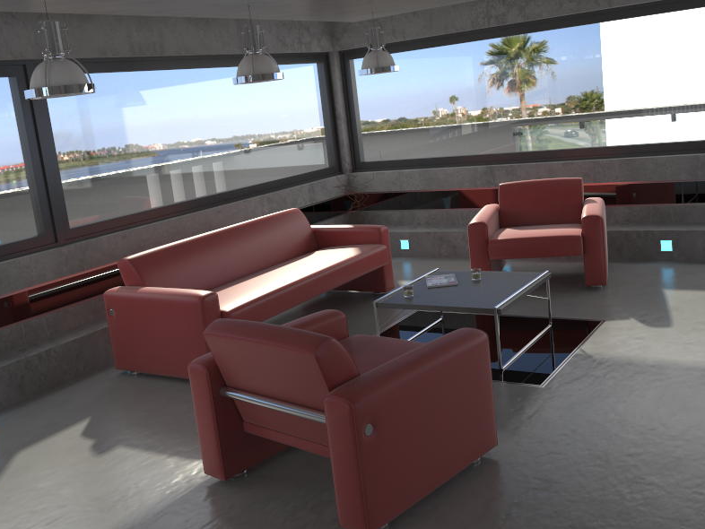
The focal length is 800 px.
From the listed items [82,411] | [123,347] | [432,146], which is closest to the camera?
[82,411]

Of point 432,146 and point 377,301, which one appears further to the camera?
point 432,146

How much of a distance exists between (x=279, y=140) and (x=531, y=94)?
2.83m

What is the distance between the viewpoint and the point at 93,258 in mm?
6671

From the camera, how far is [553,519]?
346 cm

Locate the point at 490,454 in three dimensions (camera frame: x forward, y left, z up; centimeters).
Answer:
(413, -71, -98)

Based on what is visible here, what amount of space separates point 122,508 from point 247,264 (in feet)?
10.5

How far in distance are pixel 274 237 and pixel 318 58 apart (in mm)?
3097

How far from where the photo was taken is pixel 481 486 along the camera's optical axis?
150 inches

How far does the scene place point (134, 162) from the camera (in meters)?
7.20

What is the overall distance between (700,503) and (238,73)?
4.20m

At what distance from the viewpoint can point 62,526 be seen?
3.89m

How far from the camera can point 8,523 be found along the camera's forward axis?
3.99 meters

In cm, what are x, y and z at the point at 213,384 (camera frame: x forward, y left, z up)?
(399, 69, -60)

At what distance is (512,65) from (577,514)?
20.1 feet

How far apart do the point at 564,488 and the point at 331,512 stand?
1086mm

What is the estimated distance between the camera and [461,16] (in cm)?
861

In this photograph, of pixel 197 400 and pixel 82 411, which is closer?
pixel 197 400

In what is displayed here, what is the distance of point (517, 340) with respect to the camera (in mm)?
5870

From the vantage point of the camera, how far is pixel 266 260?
7177 mm

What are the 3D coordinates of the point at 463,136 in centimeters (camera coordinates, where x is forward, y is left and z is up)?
(913, -128, 147)

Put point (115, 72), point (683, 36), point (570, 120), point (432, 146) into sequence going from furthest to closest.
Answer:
point (432, 146)
point (570, 120)
point (683, 36)
point (115, 72)
